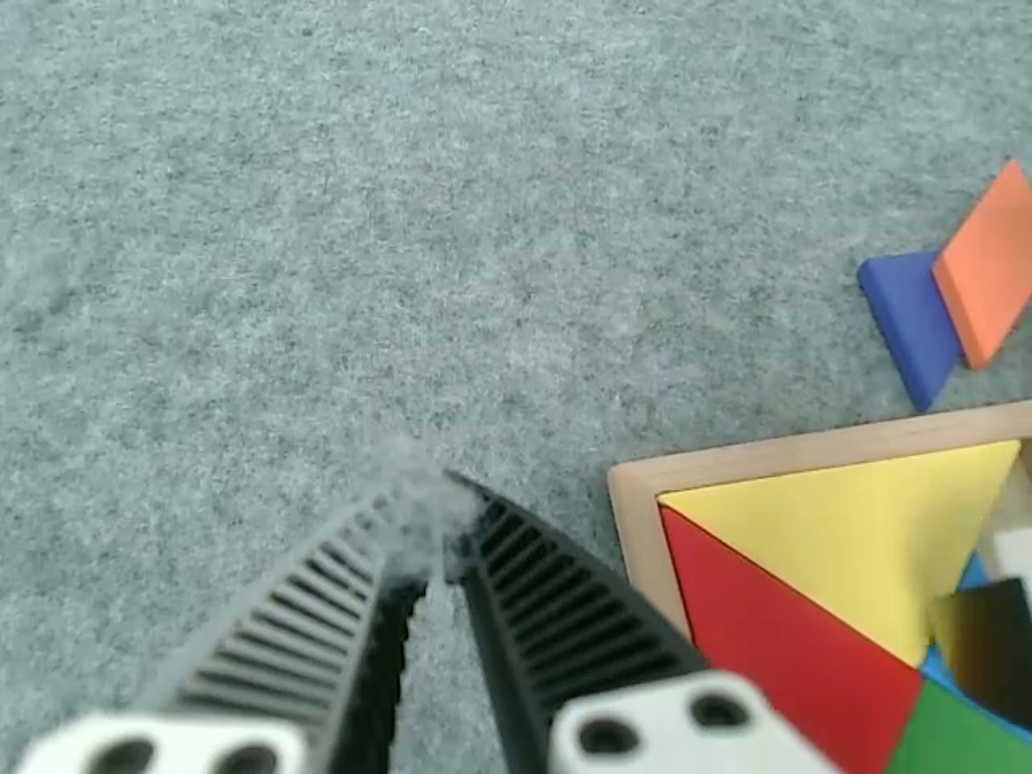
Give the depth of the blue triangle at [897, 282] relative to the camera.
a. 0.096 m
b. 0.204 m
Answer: b.
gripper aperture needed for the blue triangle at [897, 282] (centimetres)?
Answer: 1.8 cm.
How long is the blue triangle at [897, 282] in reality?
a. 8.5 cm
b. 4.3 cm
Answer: b.
